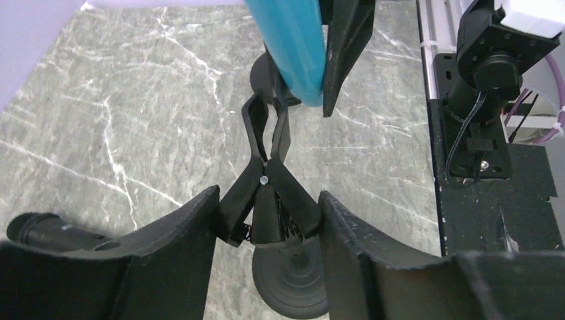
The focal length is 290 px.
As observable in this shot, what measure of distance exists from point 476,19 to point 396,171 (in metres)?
0.178

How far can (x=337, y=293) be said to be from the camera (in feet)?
0.329

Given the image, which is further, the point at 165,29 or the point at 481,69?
the point at 165,29

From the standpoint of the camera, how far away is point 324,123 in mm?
407

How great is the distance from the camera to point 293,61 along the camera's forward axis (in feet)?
0.557

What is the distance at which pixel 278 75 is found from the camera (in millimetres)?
195

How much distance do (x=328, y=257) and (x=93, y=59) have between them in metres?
0.612

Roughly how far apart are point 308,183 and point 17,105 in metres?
0.540

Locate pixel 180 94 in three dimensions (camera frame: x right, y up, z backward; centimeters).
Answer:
(-16.6, 11.0, -47.0)

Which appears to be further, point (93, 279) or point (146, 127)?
point (146, 127)

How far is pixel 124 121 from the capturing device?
457 millimetres

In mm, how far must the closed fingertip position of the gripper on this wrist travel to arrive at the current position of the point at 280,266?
194

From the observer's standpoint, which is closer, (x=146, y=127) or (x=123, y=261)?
(x=123, y=261)

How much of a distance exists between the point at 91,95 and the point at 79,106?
2.7 cm

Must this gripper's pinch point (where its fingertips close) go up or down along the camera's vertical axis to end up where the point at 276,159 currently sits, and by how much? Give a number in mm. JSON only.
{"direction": "up", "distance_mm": 19}

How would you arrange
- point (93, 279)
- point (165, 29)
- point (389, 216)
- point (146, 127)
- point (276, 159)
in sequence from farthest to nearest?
point (165, 29), point (146, 127), point (389, 216), point (276, 159), point (93, 279)

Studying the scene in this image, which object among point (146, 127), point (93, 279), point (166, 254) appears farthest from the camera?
point (146, 127)

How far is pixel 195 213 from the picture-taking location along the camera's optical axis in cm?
10.7

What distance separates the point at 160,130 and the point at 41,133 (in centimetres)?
21.3

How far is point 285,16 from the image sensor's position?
142 mm

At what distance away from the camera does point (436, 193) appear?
0.346 metres

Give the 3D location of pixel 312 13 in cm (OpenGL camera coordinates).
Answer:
(1.5, 7.5, -14.6)

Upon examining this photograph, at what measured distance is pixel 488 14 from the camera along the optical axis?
0.853 ft

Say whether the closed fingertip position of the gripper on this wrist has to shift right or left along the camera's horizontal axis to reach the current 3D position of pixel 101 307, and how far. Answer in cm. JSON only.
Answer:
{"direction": "left", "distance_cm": 3.0}

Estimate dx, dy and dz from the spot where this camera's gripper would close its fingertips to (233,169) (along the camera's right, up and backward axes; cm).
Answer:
(-5.9, 0.7, -24.2)

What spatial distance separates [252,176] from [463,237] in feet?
0.953

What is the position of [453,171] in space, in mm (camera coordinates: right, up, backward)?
(206, -11, -342)
